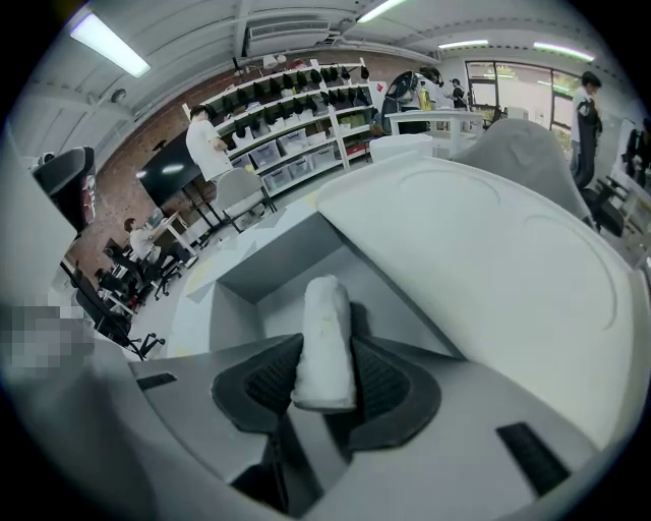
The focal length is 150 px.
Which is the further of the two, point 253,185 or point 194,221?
point 194,221

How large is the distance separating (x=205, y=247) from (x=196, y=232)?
0.608 meters

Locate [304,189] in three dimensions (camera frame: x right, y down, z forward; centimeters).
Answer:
(-39.1, -116.2, 241.7)

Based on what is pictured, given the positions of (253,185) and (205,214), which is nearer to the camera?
(253,185)

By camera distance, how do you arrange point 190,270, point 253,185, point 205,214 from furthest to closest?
point 205,214, point 190,270, point 253,185

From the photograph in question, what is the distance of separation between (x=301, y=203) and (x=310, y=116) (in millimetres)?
2672

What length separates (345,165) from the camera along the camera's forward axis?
102.49 inches

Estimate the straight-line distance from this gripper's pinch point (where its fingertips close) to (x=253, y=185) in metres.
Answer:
1.553

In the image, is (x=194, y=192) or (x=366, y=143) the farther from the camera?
(x=366, y=143)

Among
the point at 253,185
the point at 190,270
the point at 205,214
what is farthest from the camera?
the point at 205,214

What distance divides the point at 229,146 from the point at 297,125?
3.708 ft

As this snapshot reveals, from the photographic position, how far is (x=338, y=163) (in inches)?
100.55

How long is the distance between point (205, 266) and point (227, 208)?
49.39 inches

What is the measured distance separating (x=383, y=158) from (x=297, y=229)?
169 mm

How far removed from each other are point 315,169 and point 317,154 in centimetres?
26.5

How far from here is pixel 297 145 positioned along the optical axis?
2089mm

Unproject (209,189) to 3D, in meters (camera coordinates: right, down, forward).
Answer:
(-2.049, -1.200, 2.121)

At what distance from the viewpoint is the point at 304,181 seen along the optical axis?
2.677 metres

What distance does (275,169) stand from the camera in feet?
7.268

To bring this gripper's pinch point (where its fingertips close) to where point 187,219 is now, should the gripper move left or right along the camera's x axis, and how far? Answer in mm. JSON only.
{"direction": "left", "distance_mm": 2619}

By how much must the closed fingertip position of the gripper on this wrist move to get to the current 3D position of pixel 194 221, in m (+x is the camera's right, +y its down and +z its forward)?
(-2.509, -0.773, 2.215)

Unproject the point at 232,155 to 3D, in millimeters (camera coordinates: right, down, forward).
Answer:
(-1430, -1560, 1817)

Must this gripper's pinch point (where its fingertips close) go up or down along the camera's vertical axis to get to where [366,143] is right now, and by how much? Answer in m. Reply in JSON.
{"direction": "up", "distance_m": 2.220}

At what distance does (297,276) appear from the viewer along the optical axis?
0.587 ft

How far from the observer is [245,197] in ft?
4.157

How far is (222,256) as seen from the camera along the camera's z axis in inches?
11.19

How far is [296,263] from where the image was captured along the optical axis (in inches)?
6.68
